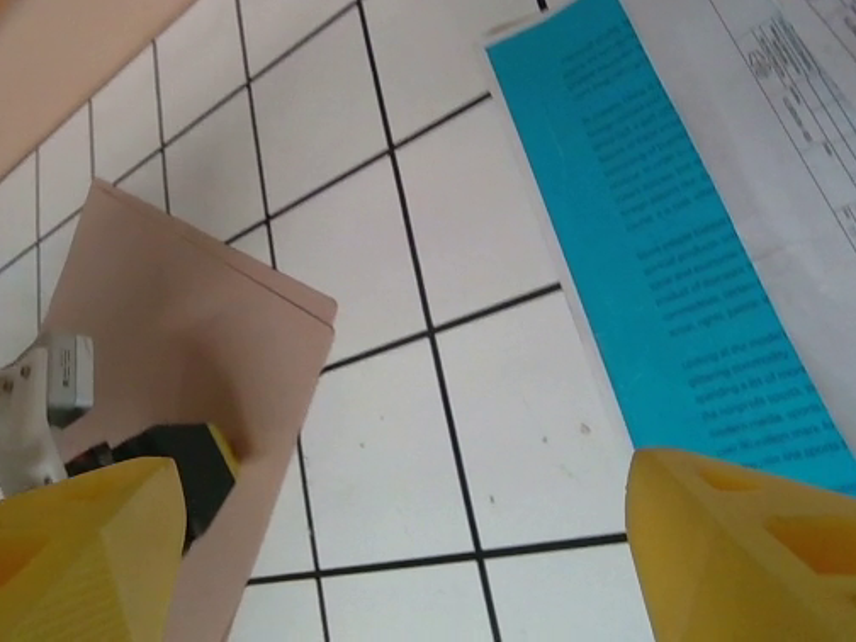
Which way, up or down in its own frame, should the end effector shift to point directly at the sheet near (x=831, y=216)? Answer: down
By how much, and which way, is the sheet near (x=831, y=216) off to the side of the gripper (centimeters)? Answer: 14.8 cm to the right
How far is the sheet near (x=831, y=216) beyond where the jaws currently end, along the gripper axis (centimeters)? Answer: ~13.8 cm
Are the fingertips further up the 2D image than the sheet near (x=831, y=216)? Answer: no
